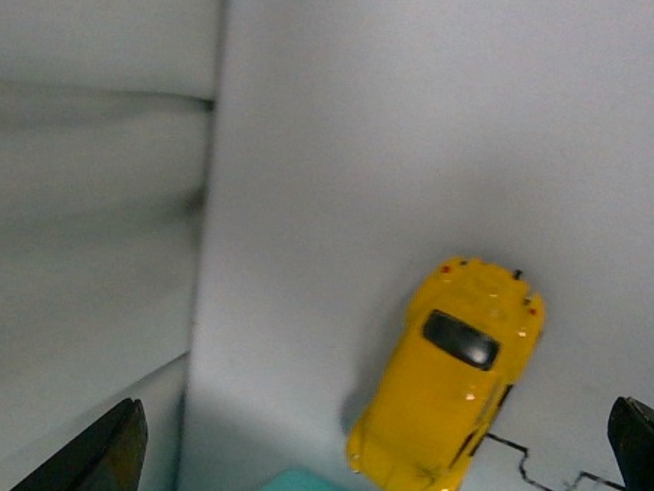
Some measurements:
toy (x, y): x=448, y=379
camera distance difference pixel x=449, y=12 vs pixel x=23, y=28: 58 mm
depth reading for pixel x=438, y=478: 207 mm
